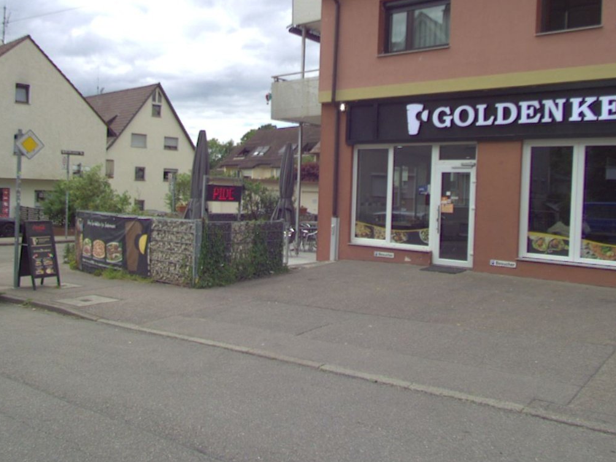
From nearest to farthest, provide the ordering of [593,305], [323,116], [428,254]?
1. [593,305]
2. [428,254]
3. [323,116]

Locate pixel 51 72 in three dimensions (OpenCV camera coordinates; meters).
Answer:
(-14.56, -8.69, 33.10)

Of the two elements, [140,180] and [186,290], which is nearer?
[186,290]

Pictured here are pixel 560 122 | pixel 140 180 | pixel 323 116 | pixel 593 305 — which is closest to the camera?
pixel 593 305

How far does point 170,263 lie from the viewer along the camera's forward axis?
1177 cm

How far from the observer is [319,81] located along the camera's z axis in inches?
595

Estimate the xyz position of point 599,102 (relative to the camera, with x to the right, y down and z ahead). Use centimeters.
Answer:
(533, -232, 1167)

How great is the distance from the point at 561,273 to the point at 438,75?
4616 millimetres

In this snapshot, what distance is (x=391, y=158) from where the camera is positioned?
1431 centimetres

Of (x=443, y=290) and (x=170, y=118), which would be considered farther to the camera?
(x=170, y=118)

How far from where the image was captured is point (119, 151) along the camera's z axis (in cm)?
4857

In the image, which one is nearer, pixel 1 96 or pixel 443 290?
pixel 443 290

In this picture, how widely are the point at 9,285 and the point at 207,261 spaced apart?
14.4 ft

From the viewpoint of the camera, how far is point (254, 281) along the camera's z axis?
40.4 ft

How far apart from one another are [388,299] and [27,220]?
96.5 feet

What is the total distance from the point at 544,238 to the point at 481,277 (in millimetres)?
1381

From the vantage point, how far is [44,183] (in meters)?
34.4

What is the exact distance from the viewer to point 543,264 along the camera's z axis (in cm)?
1230

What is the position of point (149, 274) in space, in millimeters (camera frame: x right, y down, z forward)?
(-3207, 859, 12155)

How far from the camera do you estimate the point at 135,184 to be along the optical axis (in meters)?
49.9

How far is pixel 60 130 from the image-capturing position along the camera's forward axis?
33757 millimetres

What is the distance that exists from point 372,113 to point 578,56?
447cm

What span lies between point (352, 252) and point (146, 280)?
5086 mm
